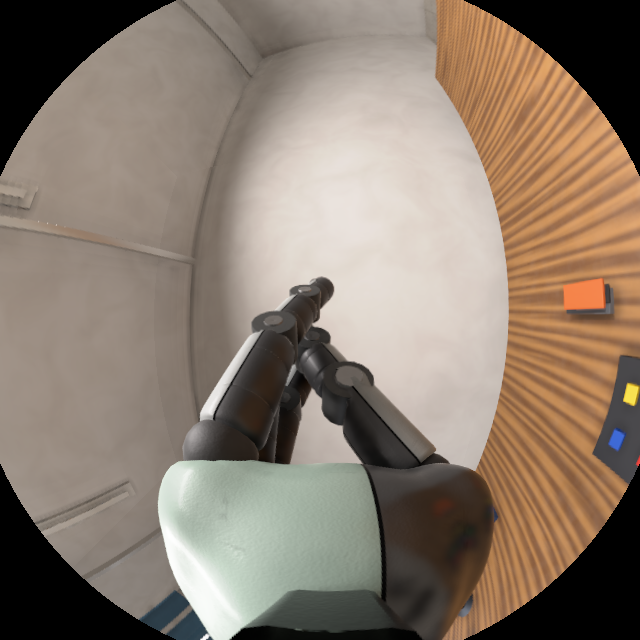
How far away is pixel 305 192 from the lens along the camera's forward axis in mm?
1343

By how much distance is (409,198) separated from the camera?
3.743ft

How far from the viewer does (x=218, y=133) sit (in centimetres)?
154.8

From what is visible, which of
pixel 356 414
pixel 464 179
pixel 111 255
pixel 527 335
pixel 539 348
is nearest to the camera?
pixel 356 414

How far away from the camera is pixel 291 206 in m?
1.375

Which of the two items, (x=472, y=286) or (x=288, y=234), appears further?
(x=288, y=234)

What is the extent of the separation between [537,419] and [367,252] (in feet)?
4.040

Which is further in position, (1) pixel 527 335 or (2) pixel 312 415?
(2) pixel 312 415

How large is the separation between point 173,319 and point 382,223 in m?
1.770

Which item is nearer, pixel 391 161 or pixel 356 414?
pixel 356 414

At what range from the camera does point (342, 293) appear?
1.283 meters

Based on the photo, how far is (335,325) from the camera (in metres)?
1.298

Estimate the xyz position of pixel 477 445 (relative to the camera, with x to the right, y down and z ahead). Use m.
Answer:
(1.112, 0.886, 1.011)

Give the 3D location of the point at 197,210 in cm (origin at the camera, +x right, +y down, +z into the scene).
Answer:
(-117.9, -105.4, 160.6)

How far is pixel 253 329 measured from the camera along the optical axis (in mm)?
74

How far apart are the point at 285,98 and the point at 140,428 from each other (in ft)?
11.439

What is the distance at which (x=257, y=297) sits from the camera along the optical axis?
1.455 m

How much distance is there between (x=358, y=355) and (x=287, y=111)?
2.422 m

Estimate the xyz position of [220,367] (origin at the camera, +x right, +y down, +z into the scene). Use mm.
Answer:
(-816, 389, 1572)

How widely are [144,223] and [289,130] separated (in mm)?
1492

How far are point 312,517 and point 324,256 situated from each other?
136.2cm

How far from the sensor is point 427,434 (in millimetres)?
1128

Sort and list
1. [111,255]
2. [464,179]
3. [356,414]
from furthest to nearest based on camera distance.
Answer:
[464,179] → [111,255] → [356,414]
